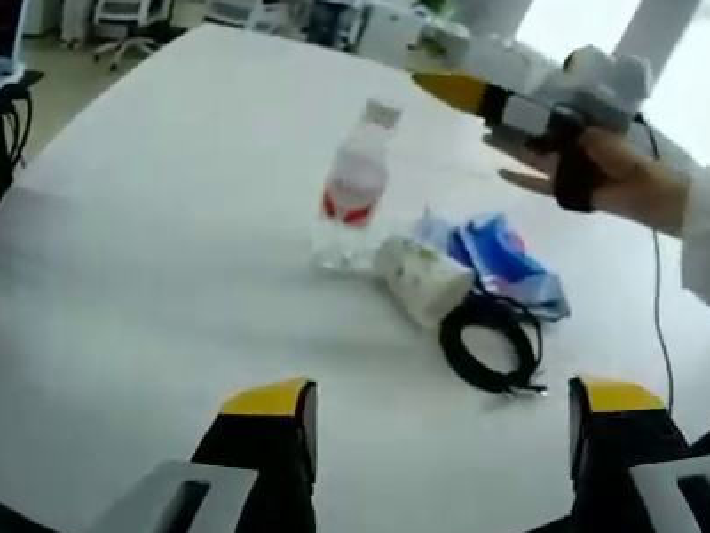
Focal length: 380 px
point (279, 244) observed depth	39.2 cm.
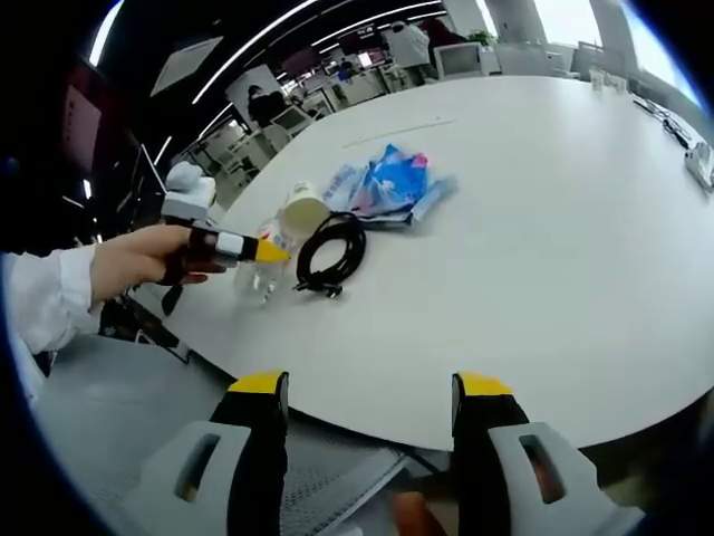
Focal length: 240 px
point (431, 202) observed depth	26.6 cm.
